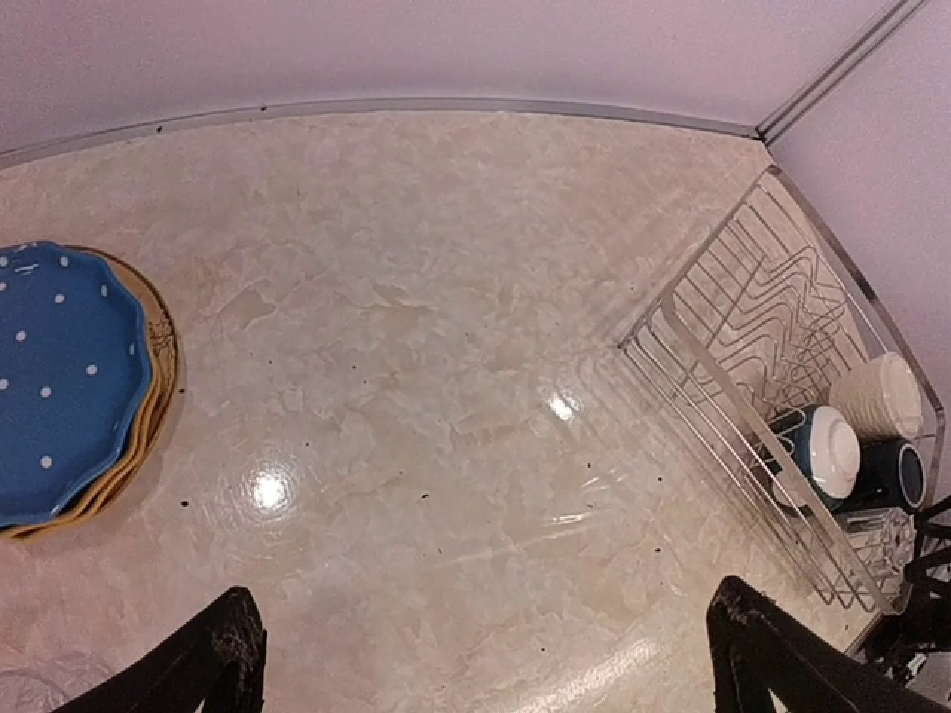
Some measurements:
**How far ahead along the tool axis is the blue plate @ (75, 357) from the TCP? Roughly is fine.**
168 mm

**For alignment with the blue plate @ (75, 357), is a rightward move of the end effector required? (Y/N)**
N

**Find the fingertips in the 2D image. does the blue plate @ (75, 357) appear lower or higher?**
higher

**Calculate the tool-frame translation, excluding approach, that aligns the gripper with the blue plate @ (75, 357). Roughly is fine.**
left 246 mm, down 25 mm

